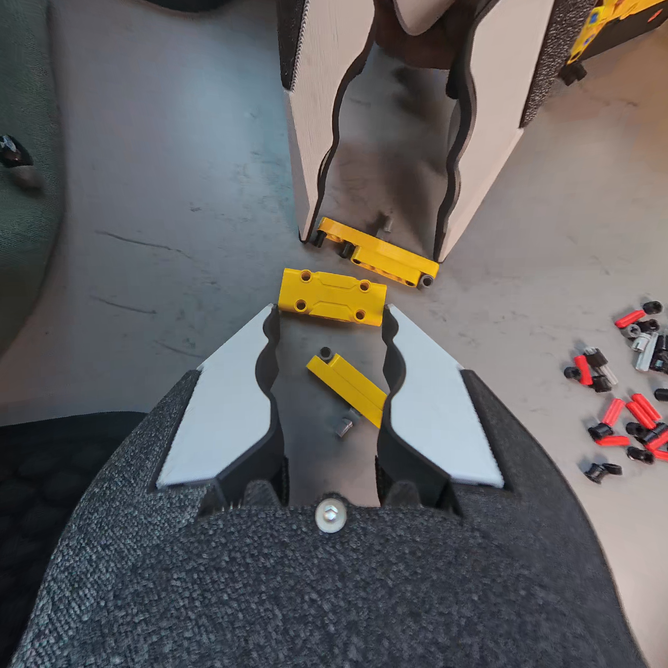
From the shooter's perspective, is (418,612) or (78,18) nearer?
(418,612)

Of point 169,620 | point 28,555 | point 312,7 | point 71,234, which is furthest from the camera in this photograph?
point 71,234

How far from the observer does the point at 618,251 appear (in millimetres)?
168

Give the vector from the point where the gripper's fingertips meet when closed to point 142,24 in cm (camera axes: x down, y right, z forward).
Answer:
(-17.7, -11.8, 2.0)

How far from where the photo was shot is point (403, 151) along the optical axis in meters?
0.17

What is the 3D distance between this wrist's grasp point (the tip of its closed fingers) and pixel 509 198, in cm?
12.7

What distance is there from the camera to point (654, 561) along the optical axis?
14.7 cm

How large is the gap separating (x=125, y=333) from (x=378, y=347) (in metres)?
0.14

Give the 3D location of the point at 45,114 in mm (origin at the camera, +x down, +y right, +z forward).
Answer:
(-124, -163, 159)

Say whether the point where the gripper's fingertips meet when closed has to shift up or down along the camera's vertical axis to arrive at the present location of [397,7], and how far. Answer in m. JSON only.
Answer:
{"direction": "up", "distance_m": 0.120}

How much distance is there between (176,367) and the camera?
0.494 feet

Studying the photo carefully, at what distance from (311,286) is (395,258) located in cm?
4.9

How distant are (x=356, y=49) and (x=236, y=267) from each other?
108 mm

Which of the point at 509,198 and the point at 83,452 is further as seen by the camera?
the point at 509,198

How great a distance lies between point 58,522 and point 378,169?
23.7 centimetres

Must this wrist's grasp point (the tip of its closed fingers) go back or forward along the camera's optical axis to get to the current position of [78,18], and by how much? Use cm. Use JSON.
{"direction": "forward", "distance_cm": 1.9}

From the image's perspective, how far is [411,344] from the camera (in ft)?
0.34

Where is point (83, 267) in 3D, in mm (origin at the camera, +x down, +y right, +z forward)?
(-37, -138, 155)

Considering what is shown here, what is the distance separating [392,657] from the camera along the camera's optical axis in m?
0.04

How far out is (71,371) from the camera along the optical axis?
0.485ft

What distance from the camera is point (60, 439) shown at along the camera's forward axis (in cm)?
12.7

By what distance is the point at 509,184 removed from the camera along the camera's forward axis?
6.70 inches

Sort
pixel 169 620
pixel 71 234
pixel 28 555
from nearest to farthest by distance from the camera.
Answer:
pixel 169 620 → pixel 28 555 → pixel 71 234

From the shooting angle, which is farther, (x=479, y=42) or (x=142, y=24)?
(x=142, y=24)

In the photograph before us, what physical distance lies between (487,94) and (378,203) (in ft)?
0.22

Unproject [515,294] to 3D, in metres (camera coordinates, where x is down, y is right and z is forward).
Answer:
(-0.023, 0.105, 0.162)
